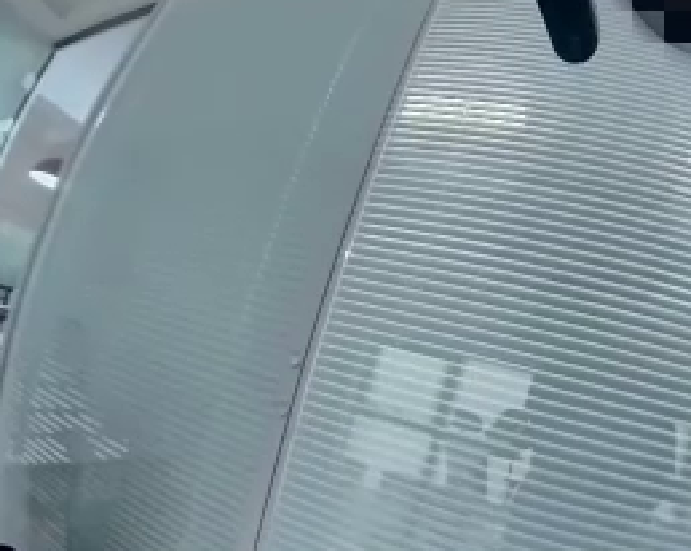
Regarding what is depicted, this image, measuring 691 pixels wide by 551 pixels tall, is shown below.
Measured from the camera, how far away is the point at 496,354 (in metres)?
0.643

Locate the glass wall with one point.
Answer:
(622, 359)

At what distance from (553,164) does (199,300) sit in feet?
2.615

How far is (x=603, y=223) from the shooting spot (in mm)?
654

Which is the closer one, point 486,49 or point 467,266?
point 467,266

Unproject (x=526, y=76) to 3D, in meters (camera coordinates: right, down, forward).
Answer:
(0.376, -0.454, 0.823)

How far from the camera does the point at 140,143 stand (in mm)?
1219

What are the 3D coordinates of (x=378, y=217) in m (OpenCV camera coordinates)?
(0.065, -0.116, 0.819)

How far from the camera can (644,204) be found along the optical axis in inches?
25.11

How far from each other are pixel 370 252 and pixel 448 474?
441 mm

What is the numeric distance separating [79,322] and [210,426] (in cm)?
57.4

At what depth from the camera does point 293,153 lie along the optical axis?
96.2 cm

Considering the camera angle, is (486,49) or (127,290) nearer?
(486,49)

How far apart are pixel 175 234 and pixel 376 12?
779 millimetres

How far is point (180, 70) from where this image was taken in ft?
4.195

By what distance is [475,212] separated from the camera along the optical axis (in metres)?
0.750

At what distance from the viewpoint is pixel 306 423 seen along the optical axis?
2.378 ft
